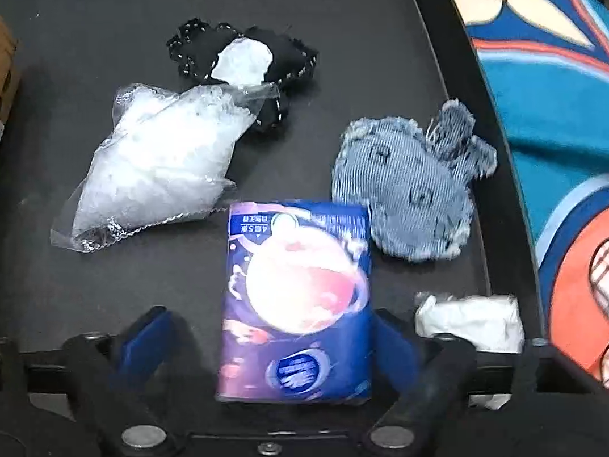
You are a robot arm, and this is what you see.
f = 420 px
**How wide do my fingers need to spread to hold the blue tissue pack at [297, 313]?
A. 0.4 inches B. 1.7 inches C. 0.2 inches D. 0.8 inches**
B

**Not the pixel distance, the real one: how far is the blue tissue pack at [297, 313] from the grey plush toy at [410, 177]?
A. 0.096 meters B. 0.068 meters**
B

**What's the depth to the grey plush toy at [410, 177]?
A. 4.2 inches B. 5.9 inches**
B

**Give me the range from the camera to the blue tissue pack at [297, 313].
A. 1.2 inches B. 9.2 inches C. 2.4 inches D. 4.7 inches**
D

